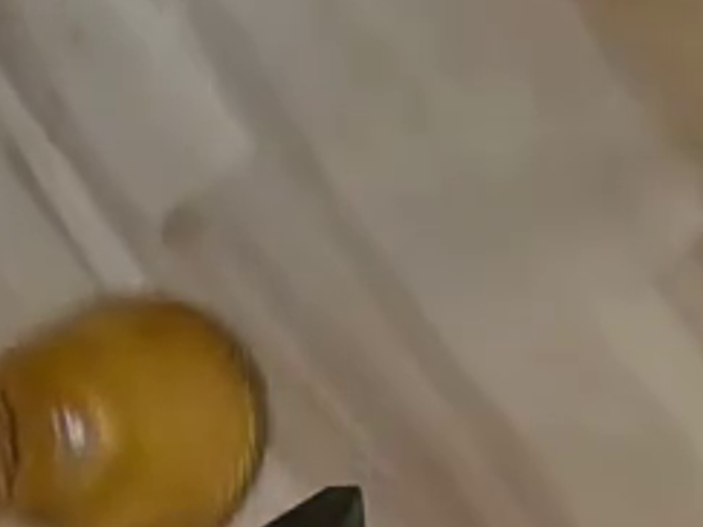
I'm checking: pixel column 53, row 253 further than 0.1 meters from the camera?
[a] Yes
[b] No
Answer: [a]
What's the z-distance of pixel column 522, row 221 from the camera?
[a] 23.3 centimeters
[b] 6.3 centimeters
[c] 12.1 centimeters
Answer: [a]
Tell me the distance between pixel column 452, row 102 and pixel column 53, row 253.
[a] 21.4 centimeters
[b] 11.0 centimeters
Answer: [b]
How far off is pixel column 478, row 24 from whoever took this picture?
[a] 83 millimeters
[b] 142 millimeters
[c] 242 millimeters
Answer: [c]
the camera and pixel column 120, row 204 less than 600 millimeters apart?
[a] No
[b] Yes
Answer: [b]
